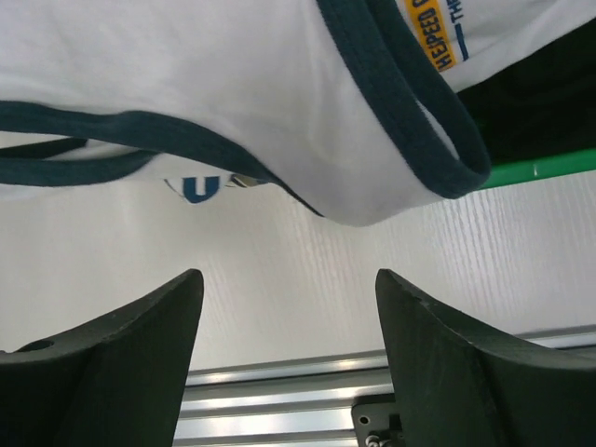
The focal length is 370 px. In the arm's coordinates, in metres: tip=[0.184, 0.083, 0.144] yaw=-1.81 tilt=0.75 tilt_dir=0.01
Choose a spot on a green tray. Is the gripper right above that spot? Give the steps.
Green tray: pixel (578, 162)
Going straight down, the gripper lands at: (331, 227)
Error right in the image ≈ 0.135 m
Error up in the image ≈ 0.047 m
Image right, in the arm's axes = (cos(yaw), sin(yaw)) = (cos(-1.81), sin(-1.81)) = (-0.237, -0.972)
Image up, in the arm's axes = (-sin(yaw), cos(yaw)) = (0.972, -0.237)
Move = error right × image right + error up × image up = 0.135 × (-0.237, -0.972) + 0.047 × (0.972, -0.237) = (0.014, -0.142) m
Target = tip + move = (0.184, 0.083) + (0.014, -0.142) = (0.198, -0.059) m
Distance to move = √(0.014² + (-0.142)²) = 0.143 m
Lined up (within 0.02 m)? 0.143 ≥ 0.02, so no
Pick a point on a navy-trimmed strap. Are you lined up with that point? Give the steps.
Navy-trimmed strap: pixel (394, 74)
Going straight down, the gripper lands at: (331, 227)
Error right in the image ≈ 0.038 m
Error up in the image ≈ 0.076 m
Image right, in the arm's axes = (cos(yaw), sin(yaw)) = (cos(-1.81), sin(-1.81)) = (-0.237, -0.972)
Image up, in the arm's axes = (-sin(yaw), cos(yaw)) = (0.972, -0.237)
Move = error right × image right + error up × image up = 0.038 × (-0.237, -0.972) + 0.076 × (0.972, -0.237) = (0.065, -0.055) m
Target = tip + move = (0.184, 0.083) + (0.065, -0.055) = (0.249, 0.028) m
Distance to move = √(0.065² + (-0.055)²) = 0.085 m
Lined up (within 0.02 m)? 0.085 ≥ 0.02, so no
